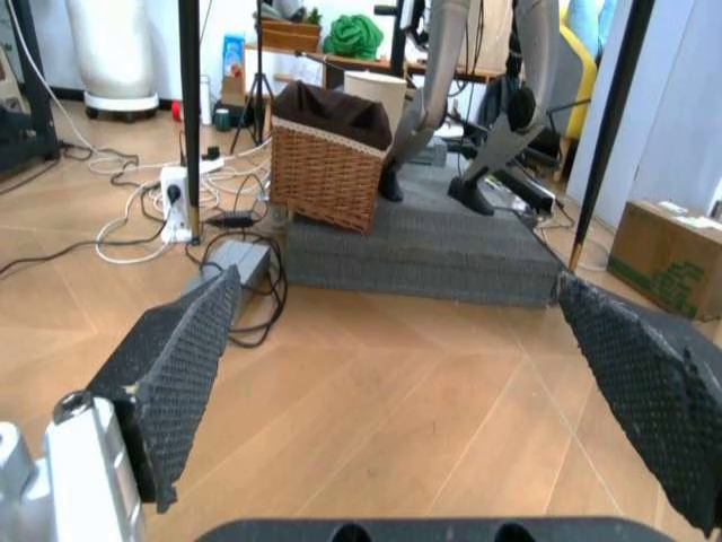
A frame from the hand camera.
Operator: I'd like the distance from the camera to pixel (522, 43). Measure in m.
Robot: 1.049 meters
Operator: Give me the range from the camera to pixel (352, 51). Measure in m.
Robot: 2.210 meters
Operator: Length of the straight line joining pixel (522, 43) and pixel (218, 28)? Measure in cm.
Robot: 208.0 centimeters
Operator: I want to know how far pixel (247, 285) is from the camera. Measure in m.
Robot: 0.929 meters
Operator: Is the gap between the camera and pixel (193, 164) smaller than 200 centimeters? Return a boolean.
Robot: True
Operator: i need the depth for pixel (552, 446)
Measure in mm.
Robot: 699 millimeters
